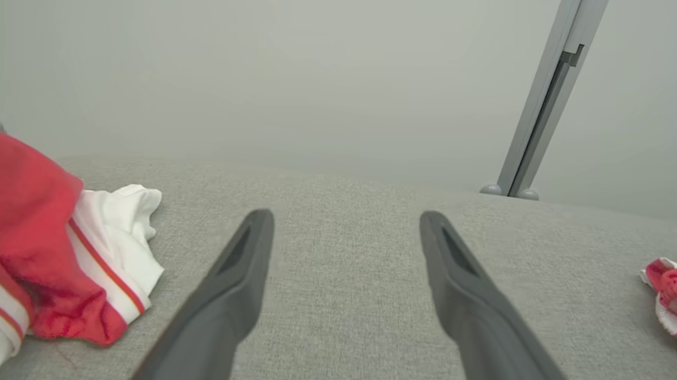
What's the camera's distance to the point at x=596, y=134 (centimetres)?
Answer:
about 64.2 centimetres
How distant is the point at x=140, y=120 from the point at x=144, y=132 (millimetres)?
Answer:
about 24 millimetres
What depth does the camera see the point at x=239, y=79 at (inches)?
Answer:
about 26.0 inches
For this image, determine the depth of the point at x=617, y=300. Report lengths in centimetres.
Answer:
about 26.3 centimetres
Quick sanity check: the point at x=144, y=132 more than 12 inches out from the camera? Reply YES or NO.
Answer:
YES
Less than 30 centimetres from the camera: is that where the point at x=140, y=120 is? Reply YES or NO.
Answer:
NO
